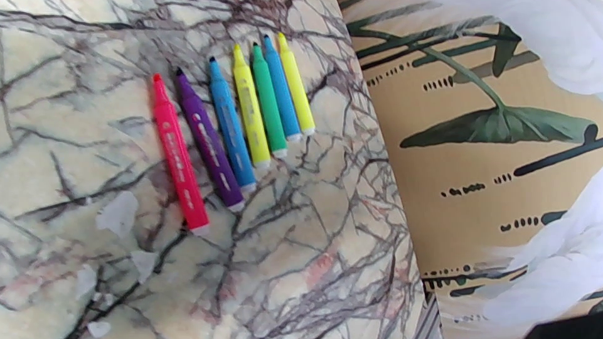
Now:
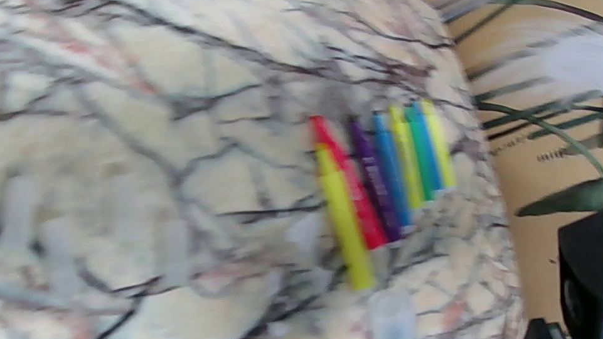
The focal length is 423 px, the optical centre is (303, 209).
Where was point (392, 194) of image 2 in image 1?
[231, 150]
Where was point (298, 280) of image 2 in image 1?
[116, 271]
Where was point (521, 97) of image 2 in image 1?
[403, 23]
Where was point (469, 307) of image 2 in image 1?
[342, 257]
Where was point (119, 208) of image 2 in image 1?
out of view
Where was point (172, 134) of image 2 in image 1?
out of view
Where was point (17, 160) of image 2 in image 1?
out of view
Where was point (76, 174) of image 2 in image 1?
out of view
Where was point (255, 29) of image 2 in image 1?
out of view
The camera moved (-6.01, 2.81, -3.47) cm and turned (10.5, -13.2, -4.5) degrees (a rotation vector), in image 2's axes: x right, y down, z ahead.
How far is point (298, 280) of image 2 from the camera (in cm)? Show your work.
In image 1: (116, 271)
Lens distortion: too large to triangulate
Depth by eye ~ 28.5 cm
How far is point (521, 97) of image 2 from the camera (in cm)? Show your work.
In image 1: (403, 23)
Lens distortion: too large to triangulate
Depth by eye ~ 68.6 cm
